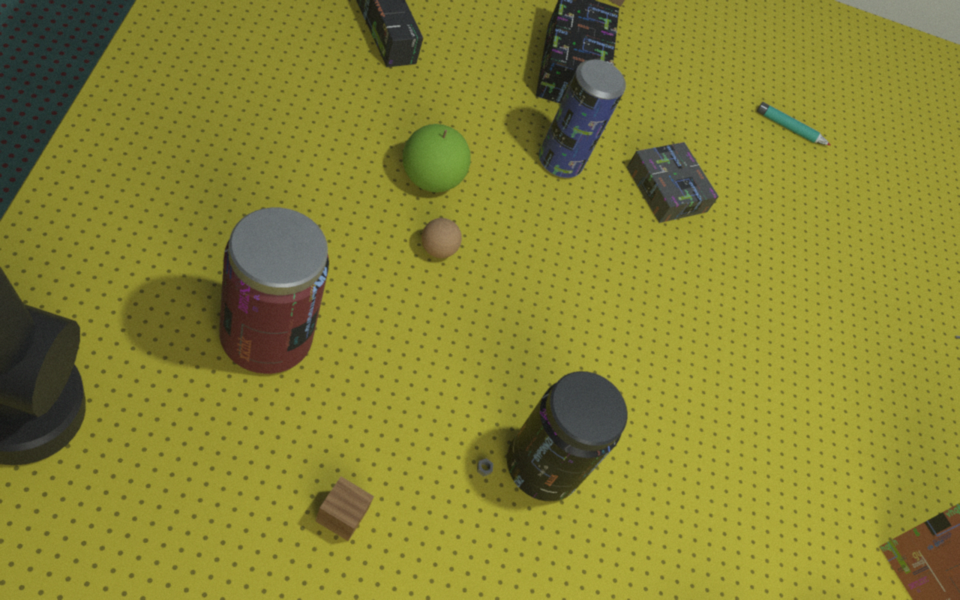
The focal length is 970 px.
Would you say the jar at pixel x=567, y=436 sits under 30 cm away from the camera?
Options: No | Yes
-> No
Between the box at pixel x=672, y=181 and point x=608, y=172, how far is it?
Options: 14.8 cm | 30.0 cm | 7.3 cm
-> 7.3 cm
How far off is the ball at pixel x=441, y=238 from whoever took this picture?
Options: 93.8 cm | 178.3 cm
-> 93.8 cm
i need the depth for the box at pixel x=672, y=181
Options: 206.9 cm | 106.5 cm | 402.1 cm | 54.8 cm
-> 106.5 cm
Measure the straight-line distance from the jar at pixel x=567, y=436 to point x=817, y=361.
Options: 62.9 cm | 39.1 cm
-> 39.1 cm
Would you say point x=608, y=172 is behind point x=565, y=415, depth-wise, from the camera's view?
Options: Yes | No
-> Yes
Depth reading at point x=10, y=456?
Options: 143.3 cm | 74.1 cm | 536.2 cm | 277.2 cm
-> 74.1 cm
